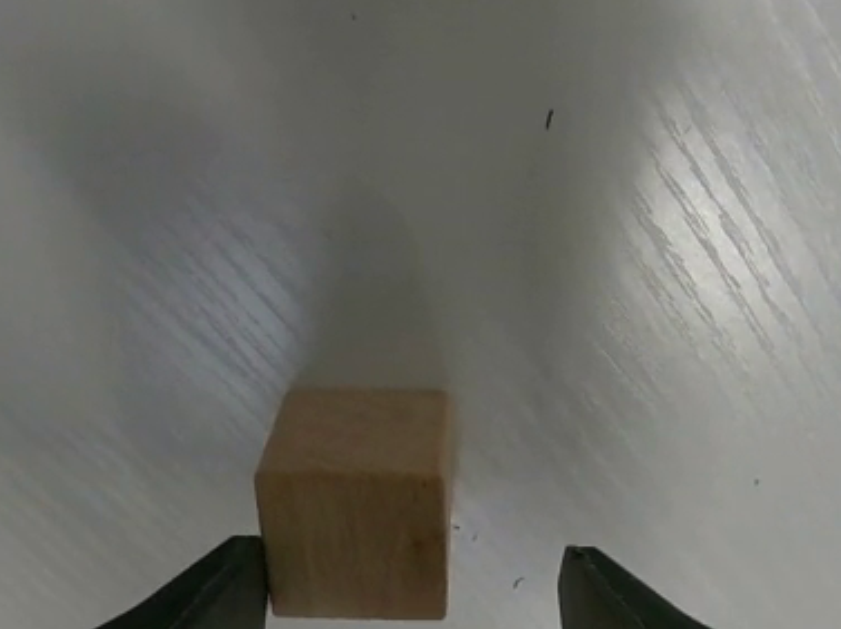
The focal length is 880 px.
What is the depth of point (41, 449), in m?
0.170
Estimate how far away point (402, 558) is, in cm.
14.1
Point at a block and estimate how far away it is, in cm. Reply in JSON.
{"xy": [358, 462], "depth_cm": 13.6}
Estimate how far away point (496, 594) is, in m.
0.181
